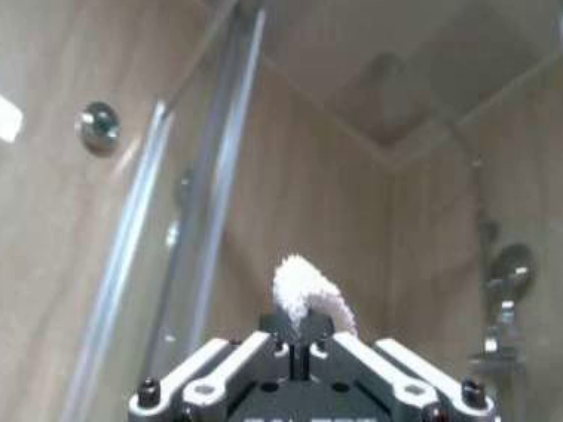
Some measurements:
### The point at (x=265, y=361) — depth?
0.17 m

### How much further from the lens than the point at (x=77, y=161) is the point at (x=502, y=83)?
0.26 m

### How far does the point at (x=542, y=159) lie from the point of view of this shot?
1.25 m

